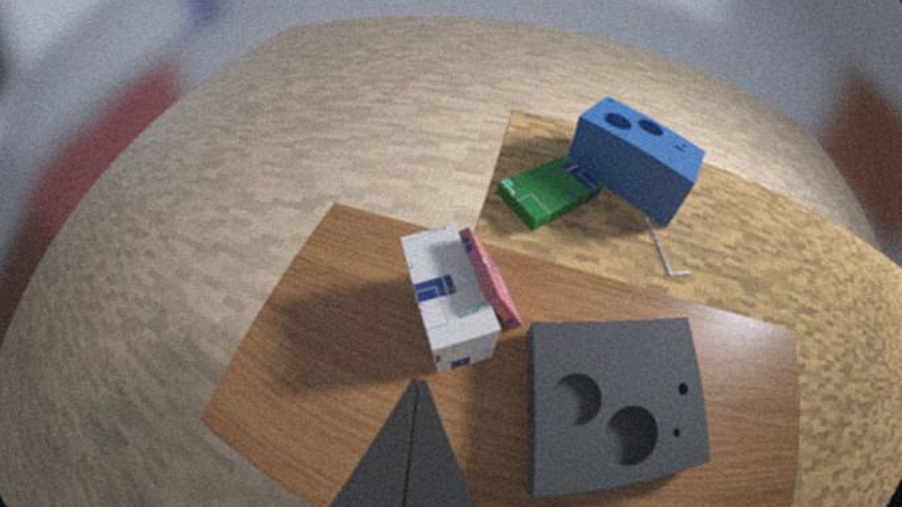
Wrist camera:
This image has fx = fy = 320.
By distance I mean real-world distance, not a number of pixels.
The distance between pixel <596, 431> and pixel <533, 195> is 23.8 cm.
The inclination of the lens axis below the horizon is 55°.
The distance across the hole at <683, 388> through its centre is 1.2 cm.
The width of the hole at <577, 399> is 4.1 cm.
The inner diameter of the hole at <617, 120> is 3.9 cm.
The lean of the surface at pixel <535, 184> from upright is 90°.
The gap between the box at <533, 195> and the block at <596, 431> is 11.1 cm.
